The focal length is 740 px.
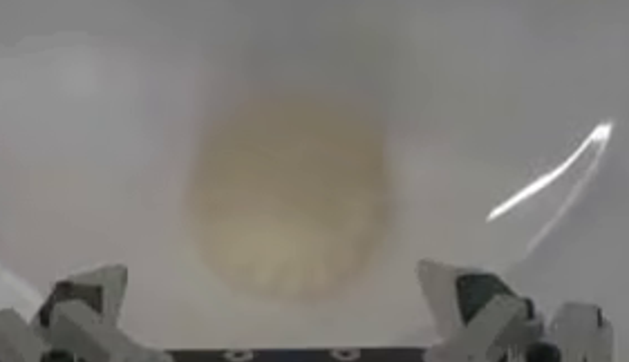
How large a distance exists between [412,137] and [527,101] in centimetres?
5.4

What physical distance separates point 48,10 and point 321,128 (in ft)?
0.384

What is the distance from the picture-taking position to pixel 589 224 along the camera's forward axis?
35.2 centimetres

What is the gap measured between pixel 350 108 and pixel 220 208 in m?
0.067

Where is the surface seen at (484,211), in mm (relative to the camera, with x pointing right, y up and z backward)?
(73, -12, -336)

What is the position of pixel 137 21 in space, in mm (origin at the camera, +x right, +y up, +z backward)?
(-67, 61, -273)

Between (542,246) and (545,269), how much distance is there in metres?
0.011

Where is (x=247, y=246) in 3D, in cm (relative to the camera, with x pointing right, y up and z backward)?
(-2.8, -2.7, -30.8)

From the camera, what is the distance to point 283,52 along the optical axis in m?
0.293

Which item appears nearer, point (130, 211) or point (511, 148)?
point (130, 211)

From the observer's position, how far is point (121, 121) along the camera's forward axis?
28.1 cm

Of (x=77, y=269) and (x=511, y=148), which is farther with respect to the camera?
(x=511, y=148)

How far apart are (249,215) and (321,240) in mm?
33

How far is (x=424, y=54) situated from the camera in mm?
310

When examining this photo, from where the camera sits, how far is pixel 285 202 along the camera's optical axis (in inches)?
12.15

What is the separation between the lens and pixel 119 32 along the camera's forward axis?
0.273 metres

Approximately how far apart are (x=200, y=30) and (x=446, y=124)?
0.112 m

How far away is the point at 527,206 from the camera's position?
0.341m

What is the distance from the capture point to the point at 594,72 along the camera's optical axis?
33.5 centimetres

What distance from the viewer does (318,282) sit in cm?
32.1
